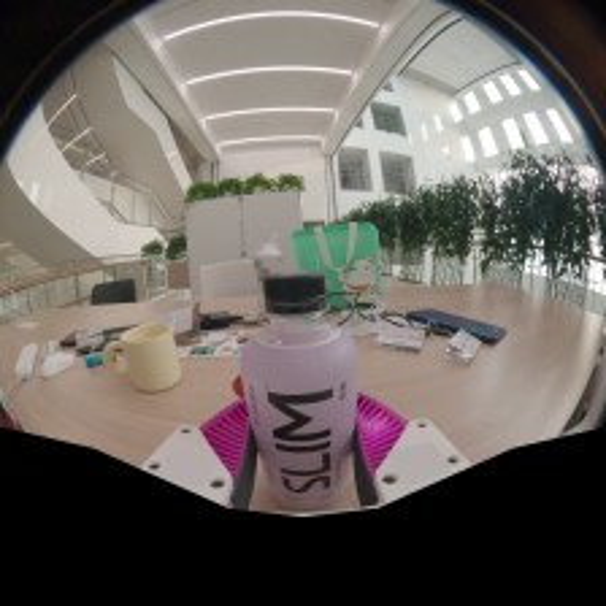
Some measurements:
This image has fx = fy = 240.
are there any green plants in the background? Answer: yes, several
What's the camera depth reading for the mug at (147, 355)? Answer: Close to 27cm.
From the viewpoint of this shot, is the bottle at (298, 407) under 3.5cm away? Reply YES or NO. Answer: NO.
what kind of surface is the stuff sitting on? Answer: a light wood-look table
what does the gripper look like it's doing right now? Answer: It seems to be grasping or about to grasp the item between its fingers, a bottle labelled SLIM.
